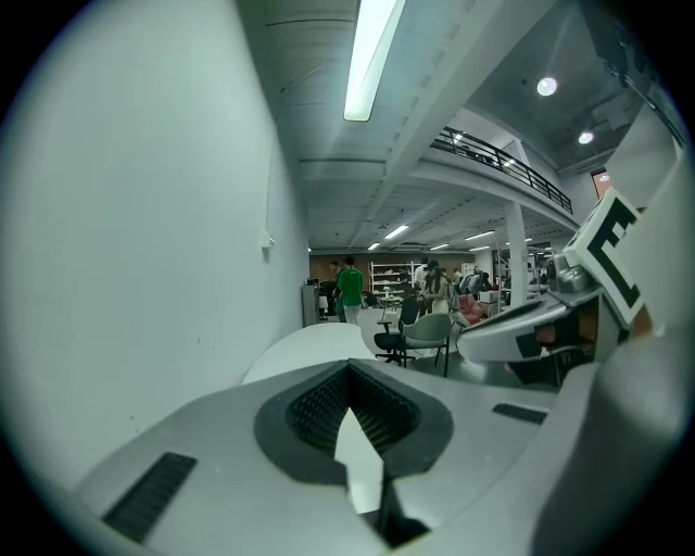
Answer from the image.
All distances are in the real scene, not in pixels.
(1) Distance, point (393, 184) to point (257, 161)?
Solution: About 1.87 m, straight-line.
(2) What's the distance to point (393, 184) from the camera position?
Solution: 2.01 m, roughly.
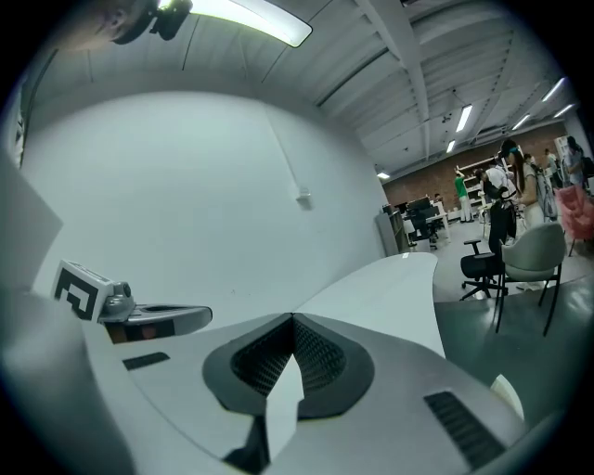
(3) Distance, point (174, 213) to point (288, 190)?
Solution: About 0.57 m, straight-line.
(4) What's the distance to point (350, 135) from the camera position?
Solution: 1.69 m, roughly.
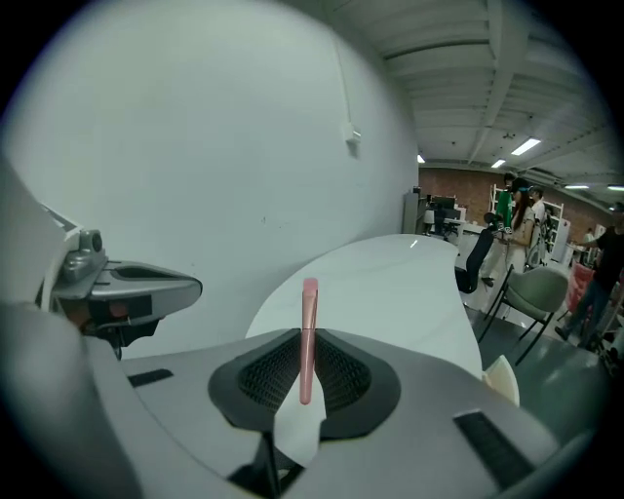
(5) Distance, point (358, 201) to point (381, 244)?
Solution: About 0.28 m, straight-line.
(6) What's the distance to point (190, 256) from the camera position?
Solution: 0.34 m, roughly.
